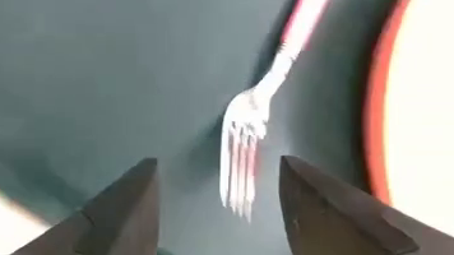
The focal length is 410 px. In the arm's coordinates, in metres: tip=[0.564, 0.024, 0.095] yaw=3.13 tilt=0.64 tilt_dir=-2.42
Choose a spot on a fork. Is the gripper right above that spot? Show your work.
Fork: pixel (282, 72)
Going straight down, the gripper lands at: (109, 156)
Error right in the picture ≈ 0.100 m
Error up in the picture ≈ 0.045 m
Picture right, in the arm's axes = (cos(yaw), sin(yaw)) = (cos(3.13), sin(3.13)) = (-1.000, 0.012)
Picture up, in the arm's axes = (-sin(yaw), cos(yaw)) = (-0.012, -1.000)
Move = error right · picture right + error up · picture up = 0.100 · (-1.000, 0.012) + 0.045 · (-0.012, -1.000) = (-0.101, -0.044) m
Goal = tip + move = (0.564, 0.024) + (-0.101, -0.044) = (0.463, -0.020) m
Length of the move = √((-0.101)² + (-0.044)²) = 0.110 m
Lined up (within 0.02 m)? 0.110 ≥ 0.02, so no
